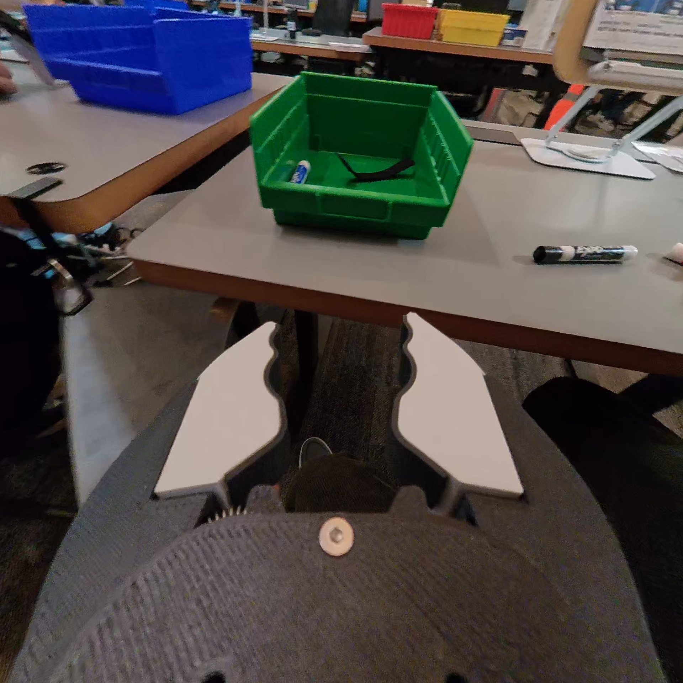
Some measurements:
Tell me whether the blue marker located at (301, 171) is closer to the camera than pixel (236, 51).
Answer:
yes
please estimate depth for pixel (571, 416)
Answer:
35.4 centimetres
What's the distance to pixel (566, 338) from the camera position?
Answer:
26.2 centimetres
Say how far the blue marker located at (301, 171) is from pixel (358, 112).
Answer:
17.3 centimetres
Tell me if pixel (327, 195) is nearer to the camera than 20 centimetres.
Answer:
no
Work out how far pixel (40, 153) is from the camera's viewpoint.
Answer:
32.8 centimetres
